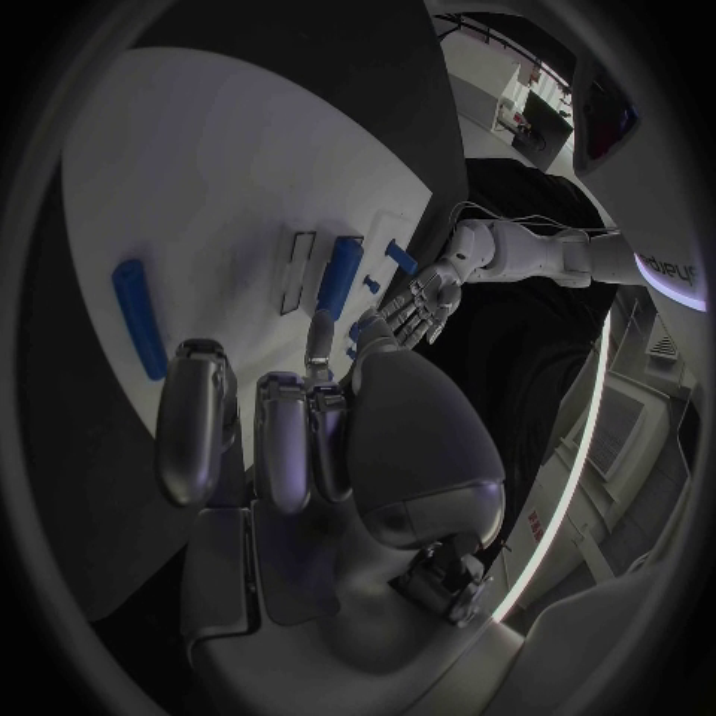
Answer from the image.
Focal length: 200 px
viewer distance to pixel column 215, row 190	7 centimetres
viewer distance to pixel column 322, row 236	16 centimetres
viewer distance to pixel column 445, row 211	46 centimetres
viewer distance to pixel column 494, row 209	89 centimetres
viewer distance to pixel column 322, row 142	10 centimetres
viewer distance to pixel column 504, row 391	82 centimetres
